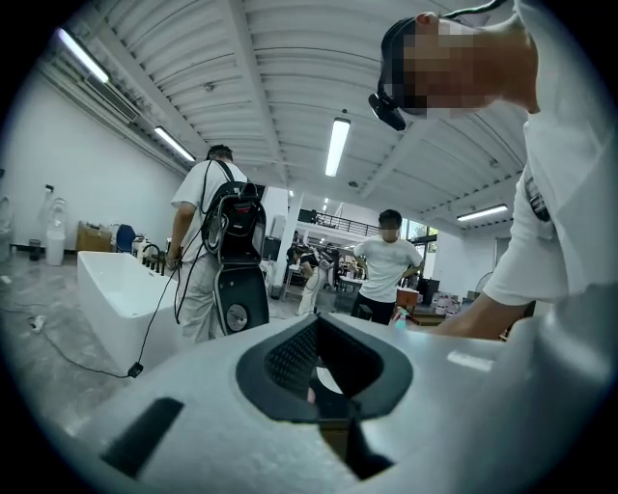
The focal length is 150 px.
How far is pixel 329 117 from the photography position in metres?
1.538

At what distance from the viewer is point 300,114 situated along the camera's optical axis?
156.8 cm

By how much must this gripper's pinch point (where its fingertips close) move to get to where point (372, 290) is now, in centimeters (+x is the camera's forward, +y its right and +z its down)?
(112.8, 54.0, 36.8)

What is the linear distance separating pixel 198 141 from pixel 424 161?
419.6cm

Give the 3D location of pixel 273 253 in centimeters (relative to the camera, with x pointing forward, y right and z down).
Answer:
(347.5, -93.7, 20.7)

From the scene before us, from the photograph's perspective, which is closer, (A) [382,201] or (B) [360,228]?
(A) [382,201]

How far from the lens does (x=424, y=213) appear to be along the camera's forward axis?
3.341 metres

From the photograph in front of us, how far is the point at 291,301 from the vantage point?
2.978 meters

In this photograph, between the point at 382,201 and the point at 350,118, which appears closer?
the point at 350,118

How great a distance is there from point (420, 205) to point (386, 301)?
323.8cm

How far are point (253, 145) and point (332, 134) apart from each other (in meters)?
1.742

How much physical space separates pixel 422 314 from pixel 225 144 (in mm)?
5934

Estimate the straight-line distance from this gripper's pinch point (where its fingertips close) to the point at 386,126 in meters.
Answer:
2.268

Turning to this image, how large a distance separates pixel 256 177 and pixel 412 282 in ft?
18.407

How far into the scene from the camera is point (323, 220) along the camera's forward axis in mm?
5301

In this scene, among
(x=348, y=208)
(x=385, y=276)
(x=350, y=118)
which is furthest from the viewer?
(x=348, y=208)

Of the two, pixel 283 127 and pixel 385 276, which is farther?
pixel 283 127

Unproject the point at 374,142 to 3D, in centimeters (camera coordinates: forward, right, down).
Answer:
(177.7, 90.9, -150.9)

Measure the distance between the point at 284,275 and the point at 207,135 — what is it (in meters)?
3.452

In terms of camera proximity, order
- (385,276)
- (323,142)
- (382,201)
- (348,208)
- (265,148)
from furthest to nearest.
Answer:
(348,208) → (382,201) → (265,148) → (323,142) → (385,276)

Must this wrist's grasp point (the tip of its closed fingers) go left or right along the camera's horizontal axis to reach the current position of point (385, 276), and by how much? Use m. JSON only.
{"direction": "right", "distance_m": 0.657}

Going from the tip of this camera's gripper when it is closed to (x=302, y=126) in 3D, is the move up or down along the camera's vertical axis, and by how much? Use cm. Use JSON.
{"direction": "up", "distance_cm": 180.0}

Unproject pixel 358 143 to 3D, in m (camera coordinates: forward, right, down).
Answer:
(1.890, 0.707, -1.548)

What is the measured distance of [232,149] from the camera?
8.319 feet

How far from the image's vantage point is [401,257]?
1177mm

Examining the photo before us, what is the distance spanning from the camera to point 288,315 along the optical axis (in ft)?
7.719

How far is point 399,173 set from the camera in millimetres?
2288
